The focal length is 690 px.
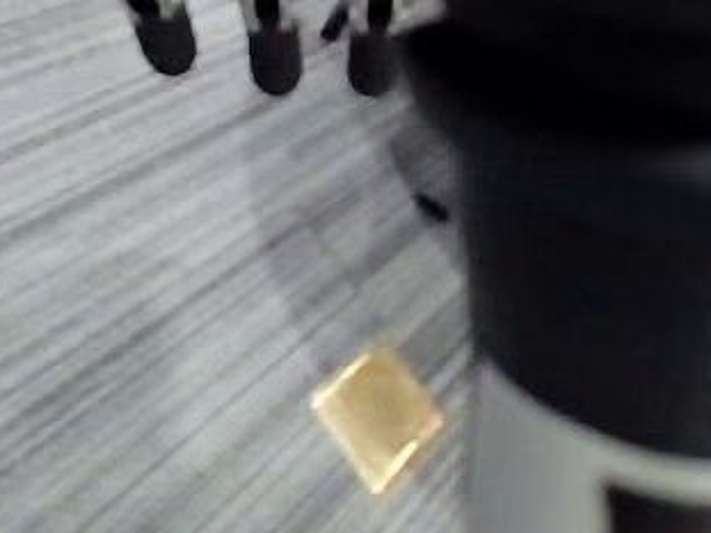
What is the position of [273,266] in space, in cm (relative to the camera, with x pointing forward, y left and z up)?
(65.5, 7.9, 0.1)

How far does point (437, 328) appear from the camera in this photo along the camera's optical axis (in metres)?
0.74

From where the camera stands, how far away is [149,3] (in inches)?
5.30

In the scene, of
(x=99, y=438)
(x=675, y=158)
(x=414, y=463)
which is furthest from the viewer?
(x=414, y=463)

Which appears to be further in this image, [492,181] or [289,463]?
[289,463]

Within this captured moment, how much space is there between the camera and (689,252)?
0.07m

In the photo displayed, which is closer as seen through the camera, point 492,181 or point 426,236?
point 492,181

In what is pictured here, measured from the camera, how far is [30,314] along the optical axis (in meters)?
0.53

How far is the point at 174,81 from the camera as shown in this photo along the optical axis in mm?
655

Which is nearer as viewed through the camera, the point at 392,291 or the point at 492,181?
the point at 492,181

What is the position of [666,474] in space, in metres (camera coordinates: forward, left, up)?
(0.080, -0.032, -0.021)

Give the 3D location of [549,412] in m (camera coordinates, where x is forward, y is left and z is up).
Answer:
(0.083, -0.021, -0.016)

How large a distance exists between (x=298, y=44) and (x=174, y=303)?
0.45m

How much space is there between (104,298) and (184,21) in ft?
1.48

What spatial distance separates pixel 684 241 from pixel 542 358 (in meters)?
0.02

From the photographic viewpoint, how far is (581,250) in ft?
0.23

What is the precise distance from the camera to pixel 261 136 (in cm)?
69.1

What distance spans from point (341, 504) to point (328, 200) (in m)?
0.28

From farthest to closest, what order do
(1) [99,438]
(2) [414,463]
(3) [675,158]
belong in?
(2) [414,463], (1) [99,438], (3) [675,158]

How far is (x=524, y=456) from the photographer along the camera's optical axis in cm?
8.8

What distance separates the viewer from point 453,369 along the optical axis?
28.87 inches

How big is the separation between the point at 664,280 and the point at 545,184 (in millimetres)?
14

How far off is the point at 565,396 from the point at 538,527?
0.02 meters
